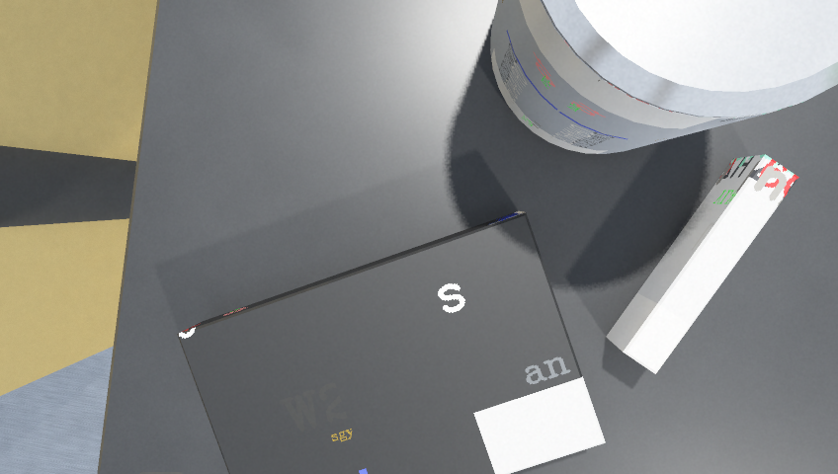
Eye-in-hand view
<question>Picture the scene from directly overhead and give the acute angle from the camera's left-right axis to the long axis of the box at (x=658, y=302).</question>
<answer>about 56 degrees</answer>
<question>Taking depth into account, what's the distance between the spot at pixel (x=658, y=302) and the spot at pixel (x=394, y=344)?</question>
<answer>about 8 cm</answer>
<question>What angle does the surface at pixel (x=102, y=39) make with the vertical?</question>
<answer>about 0 degrees</answer>
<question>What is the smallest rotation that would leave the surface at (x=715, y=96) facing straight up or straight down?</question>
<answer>about 44 degrees</answer>
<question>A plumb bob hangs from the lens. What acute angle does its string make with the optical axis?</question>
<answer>about 4 degrees</answer>
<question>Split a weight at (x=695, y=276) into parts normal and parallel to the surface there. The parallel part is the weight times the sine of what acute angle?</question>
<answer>about 0 degrees</answer>
